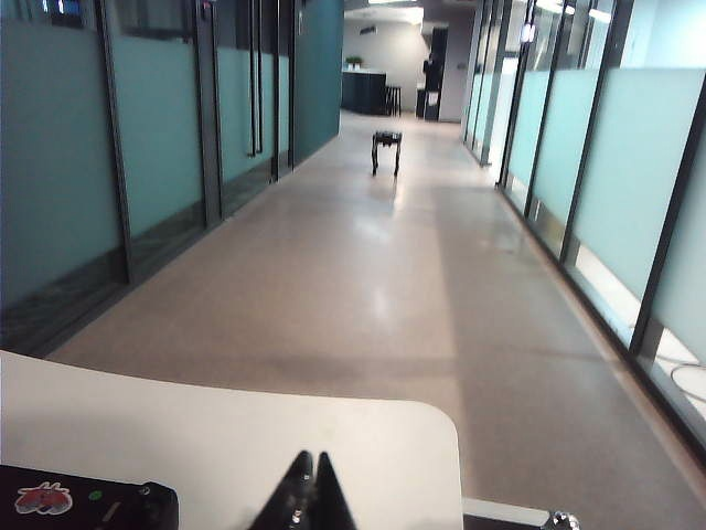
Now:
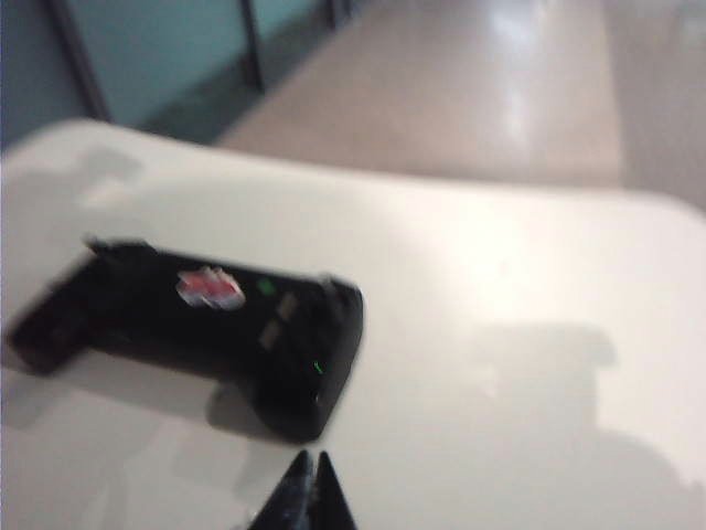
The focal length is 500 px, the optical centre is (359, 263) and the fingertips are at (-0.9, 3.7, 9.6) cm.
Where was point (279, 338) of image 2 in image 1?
out of view
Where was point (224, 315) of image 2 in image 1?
[56, 525]
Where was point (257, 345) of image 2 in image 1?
out of view
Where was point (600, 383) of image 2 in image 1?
out of view
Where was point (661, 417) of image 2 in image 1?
out of view
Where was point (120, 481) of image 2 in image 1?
out of view
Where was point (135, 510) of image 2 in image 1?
out of view
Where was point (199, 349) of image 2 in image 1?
out of view
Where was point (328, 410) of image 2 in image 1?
out of view
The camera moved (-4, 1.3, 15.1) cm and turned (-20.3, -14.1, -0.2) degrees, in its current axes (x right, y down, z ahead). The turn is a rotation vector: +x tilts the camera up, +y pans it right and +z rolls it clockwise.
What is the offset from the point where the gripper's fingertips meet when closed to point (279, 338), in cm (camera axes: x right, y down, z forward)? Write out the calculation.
Match in image 1: out of view, so can't triangulate
Depth by eye ≈ 30.9 cm
Right of the camera = (x - centre x) · depth / focal length = (279 - 359) · 30.9 / 500 = -4.9 cm
Down from the camera = (y - centre y) · depth / focal length = (338 - 263) · 30.9 / 500 = 4.6 cm
From the fingertips = (right, down, depth) - fingertips = (-4.9, 4.6, 30.9) - (-0.9, 3.7, 9.6) = (-4.0, 0.9, 21.3) cm
Would the fingertips close on that exact spot? no
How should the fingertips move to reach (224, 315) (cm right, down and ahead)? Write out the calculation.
Match in image 1: (56, 525)
Lens distortion: small
Corrected for the turn = (56, 525) rotated by (20.3, 14.1, 0.2) degrees = (226, 312)
Shift in y = 312 - 315 = -3 px, too small to triangulate
Depth by eye ≈ 33.1 cm
Right of the camera = (x - centre x) · depth / focal length = (224 - 359) · 33.1 / 500 = -8.9 cm
Down from the camera = (y - centre y) · depth / focal length = (315 - 263) · 33.1 / 500 = 3.4 cm
From the fingertips = (right, down, depth) - fingertips = (-8.9, 3.4, 33.1) - (-0.9, 3.7, 9.6) = (-8.0, -0.3, 23.5) cm
Would the fingertips close on that exact spot? no
